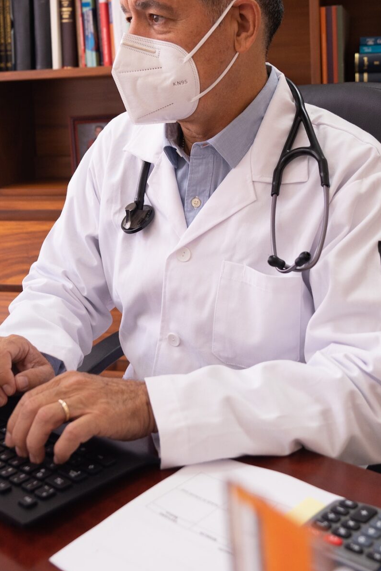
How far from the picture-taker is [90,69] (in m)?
2.11

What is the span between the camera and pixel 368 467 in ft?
3.40

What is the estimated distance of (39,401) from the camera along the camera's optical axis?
839mm

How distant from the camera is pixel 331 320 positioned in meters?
1.05

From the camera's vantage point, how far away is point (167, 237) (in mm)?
1244

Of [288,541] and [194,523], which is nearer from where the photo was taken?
[288,541]

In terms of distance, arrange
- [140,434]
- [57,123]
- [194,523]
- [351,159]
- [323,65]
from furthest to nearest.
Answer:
[57,123], [323,65], [351,159], [140,434], [194,523]

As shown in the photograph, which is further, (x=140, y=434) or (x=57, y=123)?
(x=57, y=123)

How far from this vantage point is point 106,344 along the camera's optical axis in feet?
4.56

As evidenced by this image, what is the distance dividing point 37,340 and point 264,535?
0.96 metres

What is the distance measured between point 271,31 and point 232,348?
598 mm

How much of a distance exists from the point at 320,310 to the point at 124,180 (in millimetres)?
498

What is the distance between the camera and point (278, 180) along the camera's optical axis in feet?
3.75

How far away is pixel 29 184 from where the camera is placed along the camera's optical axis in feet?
8.02

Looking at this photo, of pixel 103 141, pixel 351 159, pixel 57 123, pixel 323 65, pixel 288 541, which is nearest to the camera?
pixel 288 541

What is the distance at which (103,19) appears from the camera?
2145mm

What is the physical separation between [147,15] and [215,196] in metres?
0.35

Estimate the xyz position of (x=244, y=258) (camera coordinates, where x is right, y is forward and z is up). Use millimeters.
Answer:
(86, 1164, 45)

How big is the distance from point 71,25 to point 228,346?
55.5 inches

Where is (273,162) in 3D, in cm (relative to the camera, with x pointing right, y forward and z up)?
(14, 118, 20)

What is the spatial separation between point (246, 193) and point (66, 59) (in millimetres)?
1275

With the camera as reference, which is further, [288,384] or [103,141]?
[103,141]

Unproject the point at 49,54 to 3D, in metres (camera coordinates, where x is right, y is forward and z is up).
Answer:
(-0.44, 2.22, 0.73)
